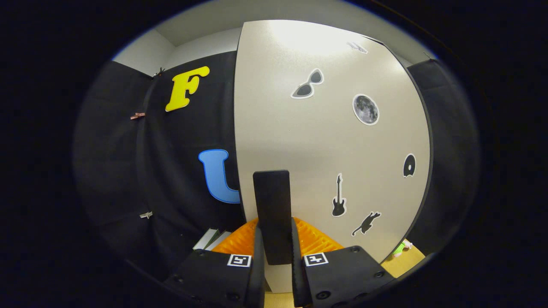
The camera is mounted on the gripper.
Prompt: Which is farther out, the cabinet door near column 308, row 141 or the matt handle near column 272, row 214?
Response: The cabinet door.

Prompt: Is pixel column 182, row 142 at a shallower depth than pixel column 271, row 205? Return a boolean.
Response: False

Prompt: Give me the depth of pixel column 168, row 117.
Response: 548 millimeters.

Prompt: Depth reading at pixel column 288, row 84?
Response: 143 millimeters.

